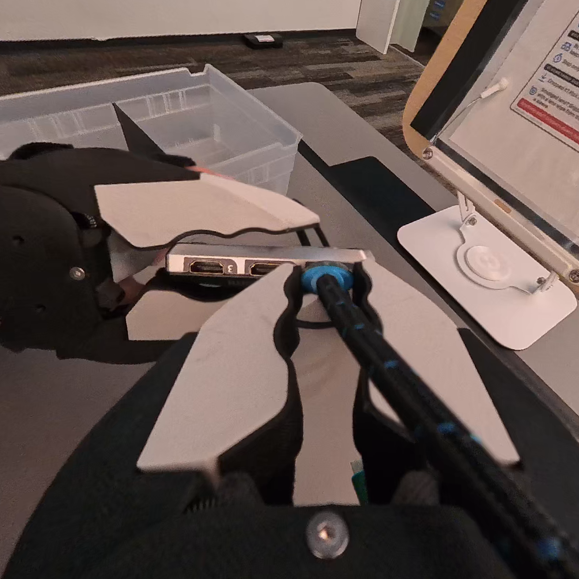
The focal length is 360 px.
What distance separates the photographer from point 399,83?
102.87 inches

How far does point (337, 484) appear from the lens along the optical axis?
0.982ft

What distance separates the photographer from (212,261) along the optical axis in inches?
6.29

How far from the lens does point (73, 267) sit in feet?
0.53

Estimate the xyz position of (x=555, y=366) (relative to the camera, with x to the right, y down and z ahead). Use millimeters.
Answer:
(313, 89, 377)

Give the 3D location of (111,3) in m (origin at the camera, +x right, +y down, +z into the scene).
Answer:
(-1.037, -1.732, 2.292)

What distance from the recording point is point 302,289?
13.0 centimetres

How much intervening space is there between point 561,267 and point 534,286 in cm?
18.8

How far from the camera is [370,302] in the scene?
102mm

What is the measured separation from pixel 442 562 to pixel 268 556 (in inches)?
0.92

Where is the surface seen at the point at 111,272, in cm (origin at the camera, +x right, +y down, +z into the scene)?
(-8.1, -0.8, 18.1)

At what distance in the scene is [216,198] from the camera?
0.509 feet

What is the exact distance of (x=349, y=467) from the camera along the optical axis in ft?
1.01

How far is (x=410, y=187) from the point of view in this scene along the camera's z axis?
22.24 inches
